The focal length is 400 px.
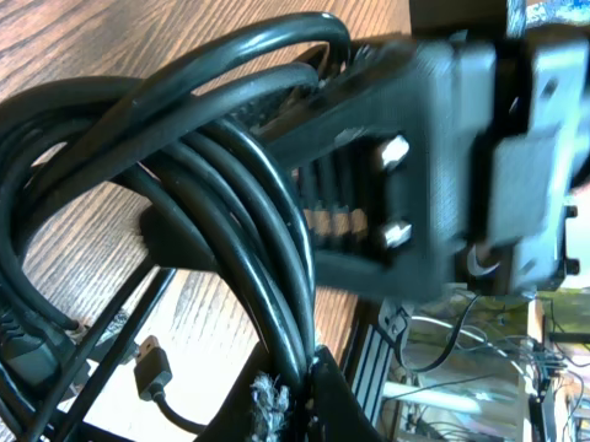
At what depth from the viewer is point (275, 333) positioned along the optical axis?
7.8cm

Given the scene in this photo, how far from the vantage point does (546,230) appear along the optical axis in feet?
0.343

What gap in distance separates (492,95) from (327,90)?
0.039 m

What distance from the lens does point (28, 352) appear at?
0.110m

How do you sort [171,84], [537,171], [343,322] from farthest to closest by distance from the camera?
[343,322]
[537,171]
[171,84]

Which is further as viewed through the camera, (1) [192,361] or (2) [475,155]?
(1) [192,361]

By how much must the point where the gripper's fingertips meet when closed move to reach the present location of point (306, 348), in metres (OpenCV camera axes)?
(0.002, -0.008, -0.014)

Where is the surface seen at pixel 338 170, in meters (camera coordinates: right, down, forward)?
(0.012, -0.014, 0.107)

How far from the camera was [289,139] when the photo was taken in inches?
3.64

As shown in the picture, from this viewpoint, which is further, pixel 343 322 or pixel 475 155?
pixel 343 322

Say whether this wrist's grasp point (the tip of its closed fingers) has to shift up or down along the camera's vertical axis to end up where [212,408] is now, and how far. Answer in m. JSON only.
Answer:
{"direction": "down", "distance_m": 0.084}

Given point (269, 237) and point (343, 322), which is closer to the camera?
point (269, 237)

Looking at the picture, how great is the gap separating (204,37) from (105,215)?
0.136 meters

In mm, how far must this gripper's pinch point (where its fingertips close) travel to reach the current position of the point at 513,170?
70

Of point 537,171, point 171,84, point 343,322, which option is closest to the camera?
point 171,84

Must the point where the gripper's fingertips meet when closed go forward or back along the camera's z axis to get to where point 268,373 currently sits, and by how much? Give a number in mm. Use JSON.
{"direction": "back", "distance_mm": 18}

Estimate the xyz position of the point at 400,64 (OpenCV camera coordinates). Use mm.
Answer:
(23, -34, 87)

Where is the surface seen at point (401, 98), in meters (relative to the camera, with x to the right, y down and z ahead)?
(0.024, -0.027, 0.088)

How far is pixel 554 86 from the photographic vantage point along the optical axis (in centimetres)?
8.9

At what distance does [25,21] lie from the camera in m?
0.181

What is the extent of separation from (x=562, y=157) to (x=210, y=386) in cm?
23.0

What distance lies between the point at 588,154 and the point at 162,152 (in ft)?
0.415

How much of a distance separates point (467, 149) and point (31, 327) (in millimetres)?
125

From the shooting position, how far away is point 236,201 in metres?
0.081

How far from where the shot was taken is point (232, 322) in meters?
0.269

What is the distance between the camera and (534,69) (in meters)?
0.086
